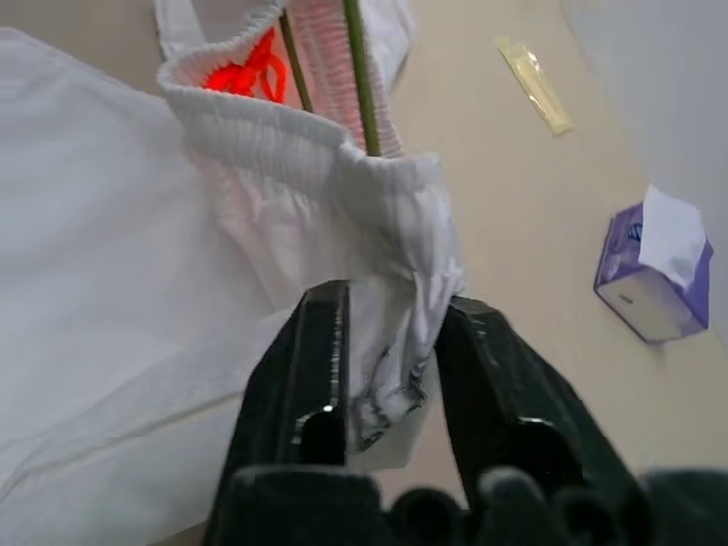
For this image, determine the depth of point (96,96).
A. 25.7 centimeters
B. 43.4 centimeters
A
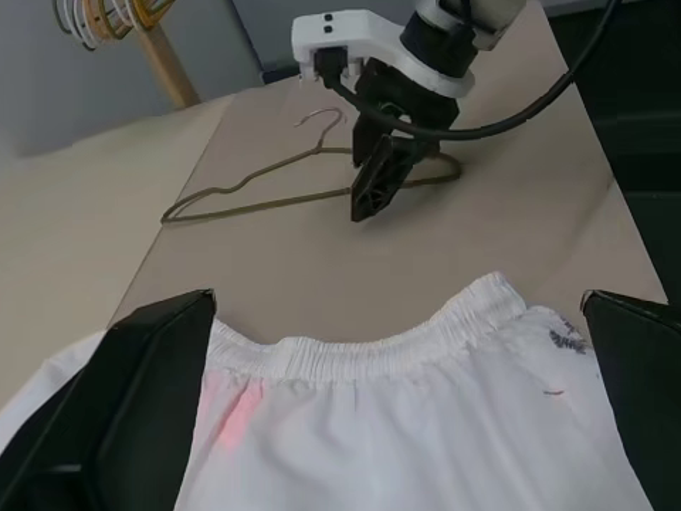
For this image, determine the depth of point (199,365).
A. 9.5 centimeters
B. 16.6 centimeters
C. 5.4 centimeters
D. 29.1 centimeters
A
